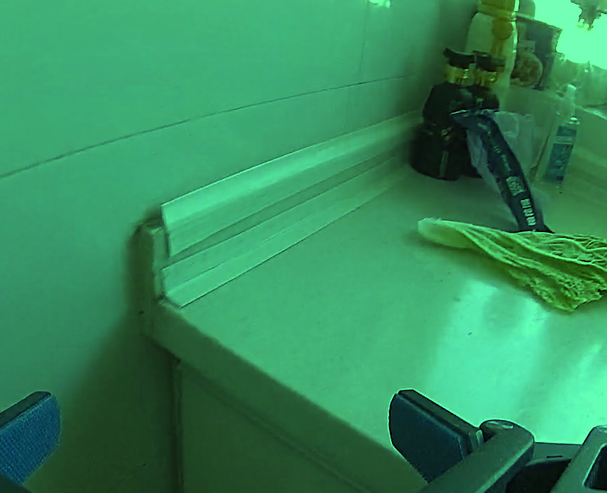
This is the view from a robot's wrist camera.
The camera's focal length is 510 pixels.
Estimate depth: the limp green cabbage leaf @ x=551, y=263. 0.429 m
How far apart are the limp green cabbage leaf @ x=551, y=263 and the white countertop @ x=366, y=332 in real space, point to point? 0.207 m
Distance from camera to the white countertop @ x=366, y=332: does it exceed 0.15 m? yep
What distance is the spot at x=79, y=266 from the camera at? 0.292 m
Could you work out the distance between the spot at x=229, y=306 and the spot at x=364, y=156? 0.265 m
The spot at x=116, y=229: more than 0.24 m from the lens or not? yep
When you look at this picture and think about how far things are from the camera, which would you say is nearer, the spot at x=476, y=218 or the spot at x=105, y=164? the spot at x=105, y=164
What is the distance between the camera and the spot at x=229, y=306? 0.357 m
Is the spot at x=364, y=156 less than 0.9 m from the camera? yep
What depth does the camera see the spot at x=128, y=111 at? 0.283 m
